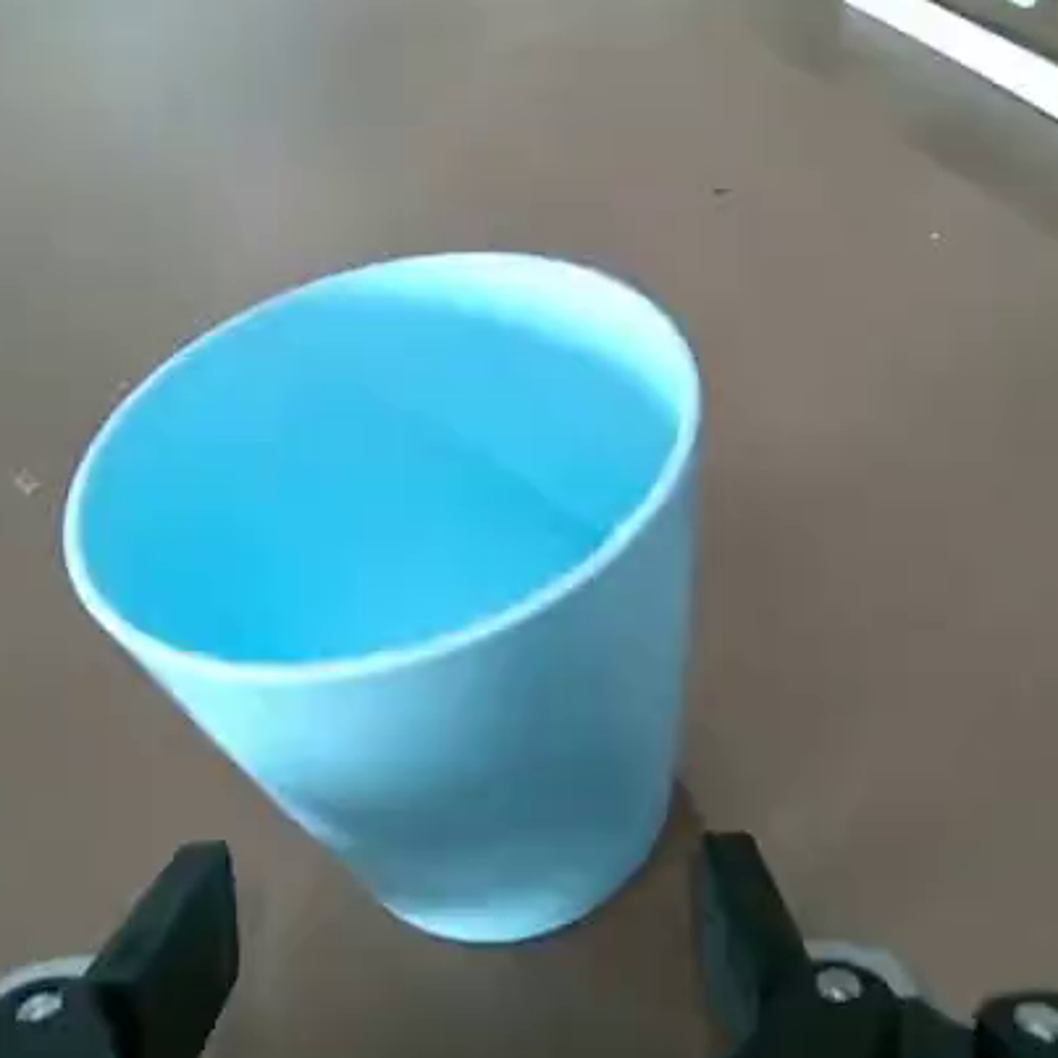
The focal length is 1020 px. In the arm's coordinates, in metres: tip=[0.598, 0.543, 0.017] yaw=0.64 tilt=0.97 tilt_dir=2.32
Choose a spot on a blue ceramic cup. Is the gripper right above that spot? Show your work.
Blue ceramic cup: at (534, 744)
Spot straight below the gripper: (493, 900)
Gap right in the picture ≈ 0.017 m
Gap up in the picture ≈ -0.013 m, after correcting for the viewing angle (in raw pixels, the point is above the landing spot)
Picture right, in the arm's axes = (cos(yaw), sin(yaw)) = (cos(0.64), sin(0.64)) = (0.802, 0.597)
Picture up, in the arm's axes = (-sin(yaw), cos(yaw)) = (-0.597, 0.802)
Move = gap right × picture right + gap up × picture up = 0.017 × (0.802, 0.597) + (-0.013) × (-0.597, 0.802) = (0.021, 0.000) m
Goal = tip + move = (0.598, 0.543) + (0.021, 0.000) = (0.619, 0.543) m
Distance to move = √(0.021² + 0.000²) = 0.021 m
Lined up (within 0.02 m)? 0.021 ≥ 0.02, so no
